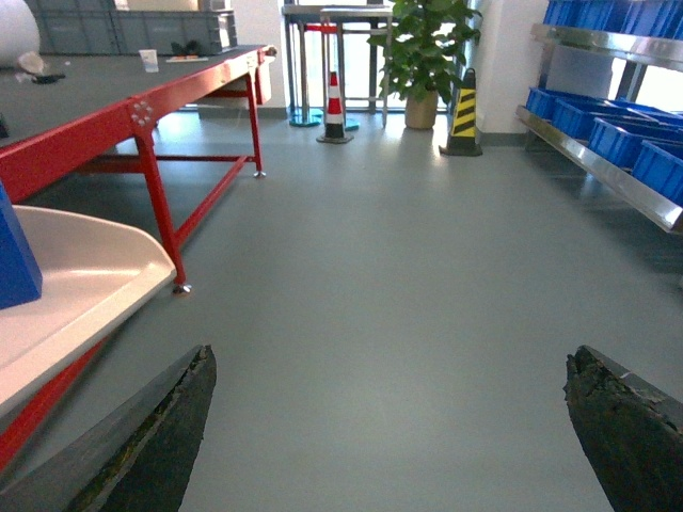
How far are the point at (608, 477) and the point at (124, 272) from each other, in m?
Estimated: 0.308 m.

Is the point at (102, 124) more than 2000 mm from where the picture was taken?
No

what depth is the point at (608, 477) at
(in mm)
It's roughly 85 mm from the lens.

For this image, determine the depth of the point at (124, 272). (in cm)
30.4 cm from the camera.

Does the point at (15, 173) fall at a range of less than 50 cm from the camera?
No

